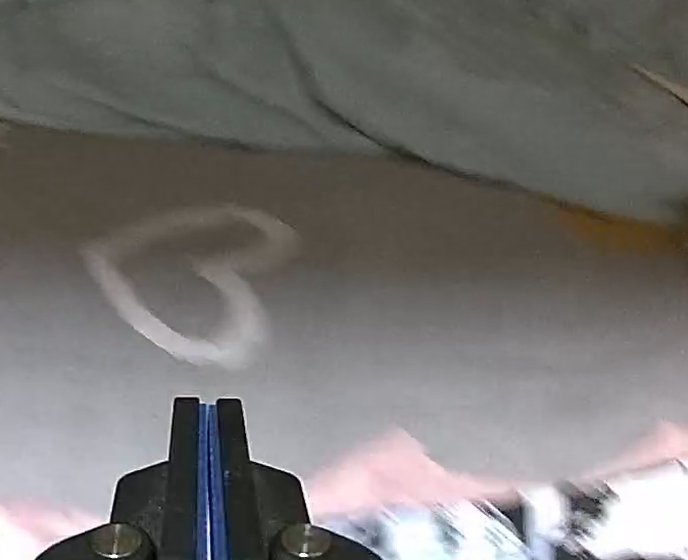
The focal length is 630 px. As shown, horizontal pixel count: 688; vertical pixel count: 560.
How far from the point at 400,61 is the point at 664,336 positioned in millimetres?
276

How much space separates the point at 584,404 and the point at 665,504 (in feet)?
0.243

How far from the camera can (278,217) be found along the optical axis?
40.1cm

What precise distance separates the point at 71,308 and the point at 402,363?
16.8cm

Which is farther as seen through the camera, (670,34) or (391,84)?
(670,34)

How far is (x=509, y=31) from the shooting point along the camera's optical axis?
1.772ft

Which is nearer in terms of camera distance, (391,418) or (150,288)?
(391,418)

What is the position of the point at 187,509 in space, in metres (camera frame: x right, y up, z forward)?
(-0.022, -0.035, 0.088)

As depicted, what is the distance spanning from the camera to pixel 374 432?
0.270 metres

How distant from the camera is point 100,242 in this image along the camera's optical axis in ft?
1.123

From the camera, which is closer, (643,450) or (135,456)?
(135,456)

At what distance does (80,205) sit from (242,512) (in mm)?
326

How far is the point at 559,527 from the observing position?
0.732ft

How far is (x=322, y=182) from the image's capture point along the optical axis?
0.445 m

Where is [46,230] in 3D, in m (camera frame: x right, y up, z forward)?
(-0.174, 0.029, 0.339)

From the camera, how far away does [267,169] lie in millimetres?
449

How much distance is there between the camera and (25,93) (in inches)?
17.43

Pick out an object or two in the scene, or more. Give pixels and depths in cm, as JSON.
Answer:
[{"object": "rumpled pale blue blanket", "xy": [199, 20], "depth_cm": 46.9}]
